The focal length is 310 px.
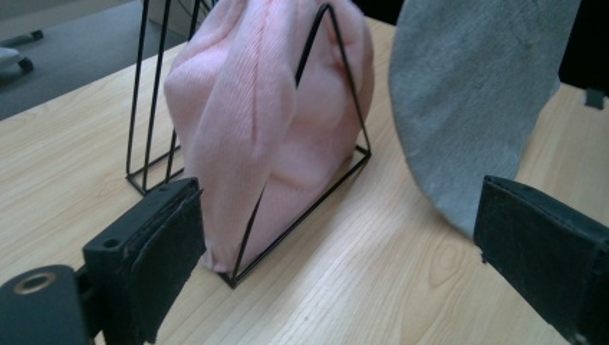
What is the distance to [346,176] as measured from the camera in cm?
31.3

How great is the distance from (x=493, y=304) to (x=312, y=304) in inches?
5.41

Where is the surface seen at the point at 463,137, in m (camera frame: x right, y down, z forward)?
(0.125, -0.028, 0.246)

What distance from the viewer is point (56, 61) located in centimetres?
150.7

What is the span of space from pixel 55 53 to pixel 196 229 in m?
2.00

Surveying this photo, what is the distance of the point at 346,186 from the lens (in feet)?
1.00

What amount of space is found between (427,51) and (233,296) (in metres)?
0.22

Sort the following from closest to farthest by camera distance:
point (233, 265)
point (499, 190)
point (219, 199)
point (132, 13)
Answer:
1. point (499, 190)
2. point (219, 199)
3. point (233, 265)
4. point (132, 13)

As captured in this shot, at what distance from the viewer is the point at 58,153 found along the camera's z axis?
0.33 metres

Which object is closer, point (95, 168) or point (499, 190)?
point (499, 190)

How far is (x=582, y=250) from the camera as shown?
62 millimetres

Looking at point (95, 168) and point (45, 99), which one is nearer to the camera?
point (95, 168)

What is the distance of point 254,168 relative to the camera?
5.89 inches

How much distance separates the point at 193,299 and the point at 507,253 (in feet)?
0.71

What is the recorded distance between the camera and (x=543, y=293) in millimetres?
71

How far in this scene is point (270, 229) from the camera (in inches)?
9.65

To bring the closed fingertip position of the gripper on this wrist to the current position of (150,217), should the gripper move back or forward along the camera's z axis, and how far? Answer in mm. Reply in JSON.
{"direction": "back", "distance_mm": 43}

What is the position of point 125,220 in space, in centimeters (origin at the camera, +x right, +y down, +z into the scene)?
(-4.0, 1.1, 6.9)

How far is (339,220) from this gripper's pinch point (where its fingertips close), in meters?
0.17

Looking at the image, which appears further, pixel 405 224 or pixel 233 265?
pixel 405 224

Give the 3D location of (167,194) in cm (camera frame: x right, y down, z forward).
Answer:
(-3.6, 0.6, 8.1)

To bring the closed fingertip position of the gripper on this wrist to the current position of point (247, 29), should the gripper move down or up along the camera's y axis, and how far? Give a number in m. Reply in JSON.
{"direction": "up", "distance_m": 0.067}

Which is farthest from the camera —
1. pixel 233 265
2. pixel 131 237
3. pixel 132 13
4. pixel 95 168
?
pixel 132 13

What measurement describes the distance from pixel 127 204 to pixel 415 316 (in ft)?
0.86

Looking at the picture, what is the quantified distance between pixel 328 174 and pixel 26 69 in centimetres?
182.3

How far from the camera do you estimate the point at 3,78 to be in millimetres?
1399

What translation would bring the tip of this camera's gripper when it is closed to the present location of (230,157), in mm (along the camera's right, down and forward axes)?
(-45, -15, 33)
